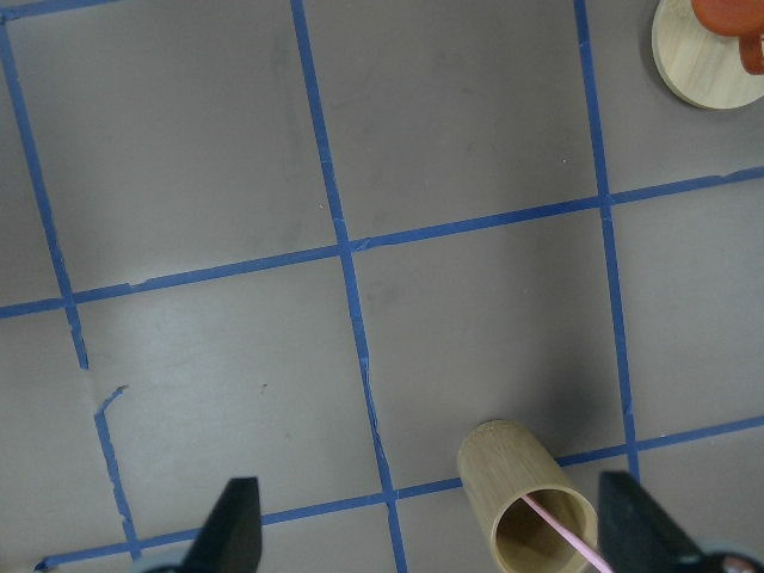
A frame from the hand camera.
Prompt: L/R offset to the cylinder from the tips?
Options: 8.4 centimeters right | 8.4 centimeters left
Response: 8.4 centimeters right

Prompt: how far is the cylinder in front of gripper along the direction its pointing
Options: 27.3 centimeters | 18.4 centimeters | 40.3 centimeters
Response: 27.3 centimeters

